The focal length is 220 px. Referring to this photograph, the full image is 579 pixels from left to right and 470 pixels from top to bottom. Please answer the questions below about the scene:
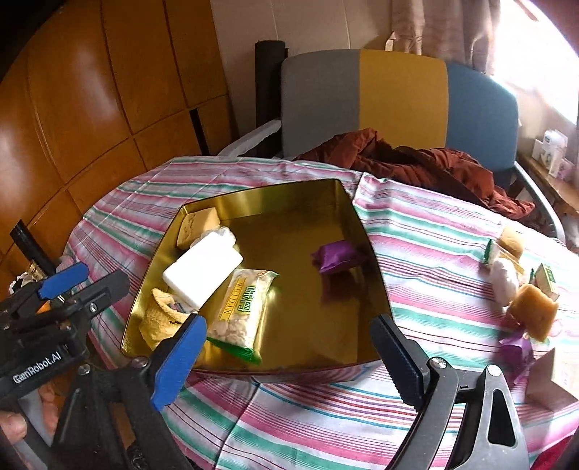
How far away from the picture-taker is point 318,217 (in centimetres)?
35.1

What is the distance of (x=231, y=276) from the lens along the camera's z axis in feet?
0.873

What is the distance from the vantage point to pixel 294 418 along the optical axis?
0.162 meters

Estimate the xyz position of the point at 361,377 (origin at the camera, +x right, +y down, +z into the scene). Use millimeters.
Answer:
(67, 116, 175)

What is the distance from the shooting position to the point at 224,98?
1132mm

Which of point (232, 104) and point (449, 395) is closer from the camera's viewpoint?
point (449, 395)

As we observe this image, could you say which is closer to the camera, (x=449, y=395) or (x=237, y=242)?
(x=449, y=395)

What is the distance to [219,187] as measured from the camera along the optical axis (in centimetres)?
48.1

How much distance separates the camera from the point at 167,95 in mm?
783

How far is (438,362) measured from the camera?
65 mm

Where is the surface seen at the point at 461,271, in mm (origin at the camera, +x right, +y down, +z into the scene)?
(243, 27, 244)

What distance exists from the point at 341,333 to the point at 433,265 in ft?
0.537

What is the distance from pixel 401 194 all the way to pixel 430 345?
0.286 meters

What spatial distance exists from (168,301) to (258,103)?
115.3cm

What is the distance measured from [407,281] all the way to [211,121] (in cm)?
134.3

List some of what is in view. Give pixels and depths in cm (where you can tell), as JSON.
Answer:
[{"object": "striped counter", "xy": [416, 260], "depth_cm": 26.8}, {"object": "gold metal tray", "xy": [332, 226], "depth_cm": 33.3}, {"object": "tan sponge block", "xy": [536, 311]}]

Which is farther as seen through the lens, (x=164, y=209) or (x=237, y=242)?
(x=164, y=209)

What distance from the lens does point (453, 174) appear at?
0.418 metres
